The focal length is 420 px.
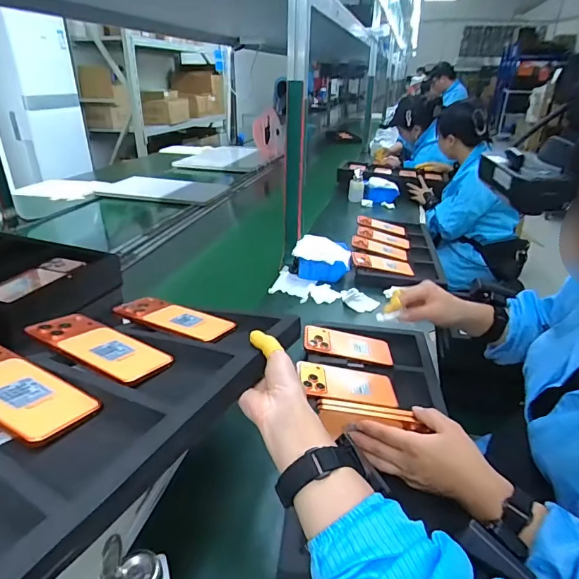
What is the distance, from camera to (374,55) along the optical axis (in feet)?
6.745

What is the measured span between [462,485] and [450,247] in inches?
42.12

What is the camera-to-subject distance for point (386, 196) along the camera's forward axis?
155.5cm

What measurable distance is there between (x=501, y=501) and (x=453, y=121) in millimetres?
1223

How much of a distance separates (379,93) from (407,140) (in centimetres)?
43.4

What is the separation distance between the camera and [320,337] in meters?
0.771

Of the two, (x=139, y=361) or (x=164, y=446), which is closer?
(x=164, y=446)

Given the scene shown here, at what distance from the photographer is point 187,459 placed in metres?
0.572

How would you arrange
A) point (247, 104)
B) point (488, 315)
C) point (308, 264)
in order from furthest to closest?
point (247, 104), point (308, 264), point (488, 315)

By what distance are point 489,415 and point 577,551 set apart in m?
0.420

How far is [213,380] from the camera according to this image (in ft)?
1.350

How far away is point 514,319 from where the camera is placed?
2.192 ft

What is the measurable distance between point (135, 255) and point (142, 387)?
32.61 inches

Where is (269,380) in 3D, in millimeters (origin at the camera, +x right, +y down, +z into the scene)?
(-21, 96, 443)

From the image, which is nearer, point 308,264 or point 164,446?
point 164,446

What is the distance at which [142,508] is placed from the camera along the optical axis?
49.5 centimetres

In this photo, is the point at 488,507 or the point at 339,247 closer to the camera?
the point at 488,507

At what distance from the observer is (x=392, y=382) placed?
0.712 meters

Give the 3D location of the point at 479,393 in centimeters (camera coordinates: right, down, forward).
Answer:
(35.9, 19.7, 79.8)

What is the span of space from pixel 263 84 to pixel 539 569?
258.8 cm

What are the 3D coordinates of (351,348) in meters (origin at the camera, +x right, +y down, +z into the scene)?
(0.117, 0.111, 0.792)

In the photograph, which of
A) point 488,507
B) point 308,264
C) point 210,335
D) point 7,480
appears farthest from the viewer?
point 308,264

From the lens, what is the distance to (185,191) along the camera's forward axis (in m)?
1.903
